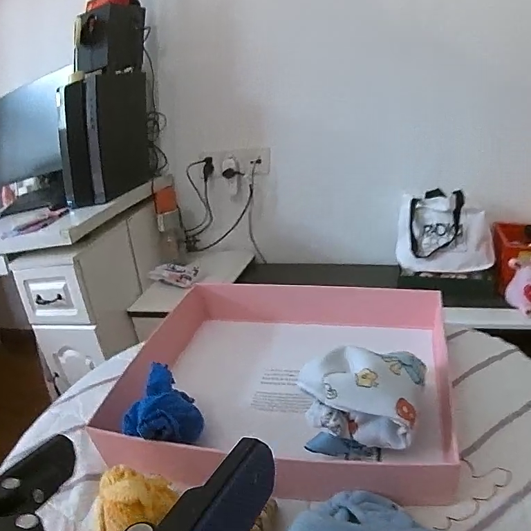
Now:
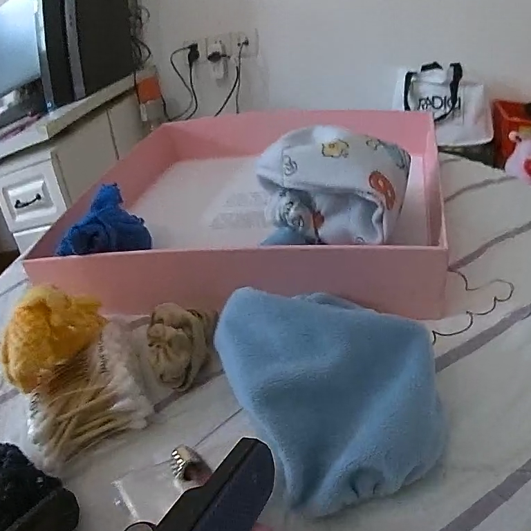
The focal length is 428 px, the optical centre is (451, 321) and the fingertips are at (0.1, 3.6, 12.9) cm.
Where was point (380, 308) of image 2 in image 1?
[407, 502]
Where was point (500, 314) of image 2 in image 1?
[500, 499]
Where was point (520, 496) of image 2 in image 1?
out of view
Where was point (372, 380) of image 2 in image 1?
out of view
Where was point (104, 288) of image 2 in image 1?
[170, 466]
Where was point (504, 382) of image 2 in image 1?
out of view
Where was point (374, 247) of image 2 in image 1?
[401, 461]
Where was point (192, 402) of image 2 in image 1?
out of view
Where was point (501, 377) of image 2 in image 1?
out of view
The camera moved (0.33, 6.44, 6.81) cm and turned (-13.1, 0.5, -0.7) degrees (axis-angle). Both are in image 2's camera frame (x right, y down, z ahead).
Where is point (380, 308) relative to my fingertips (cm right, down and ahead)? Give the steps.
Same point in image 1: (407, 502)
Lens distortion: too large to triangulate
Estimated depth: about 22.8 cm
Right of the camera = (x - centre x) * depth / focal length = (380 - 451) * 22.8 / 428 = -3.8 cm
Down from the camera = (y - centre y) * depth / focal length = (308 - 321) * 22.8 / 428 = -0.7 cm
From the fingertips = (right, down, depth) - fingertips = (-3.8, -0.7, 22.8) - (0.1, 3.6, 12.9) = (-3.9, -4.3, 9.9) cm
Between the fingers? no
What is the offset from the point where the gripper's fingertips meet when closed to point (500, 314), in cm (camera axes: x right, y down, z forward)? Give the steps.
Same point in image 1: (500, 499)
Lens distortion: too large to triangulate
Estimated depth: about 24.3 cm
Right of the camera = (x - centre x) * depth / focal length = (500 - 451) * 24.3 / 428 = 2.8 cm
Down from the camera = (y - centre y) * depth / focal length = (314 - 321) * 24.3 / 428 = -0.4 cm
From the fingertips = (right, down, depth) - fingertips = (2.8, -0.4, 24.3) - (0.1, 3.6, 12.9) = (2.7, -4.0, 11.4) cm
Between the fingers? no
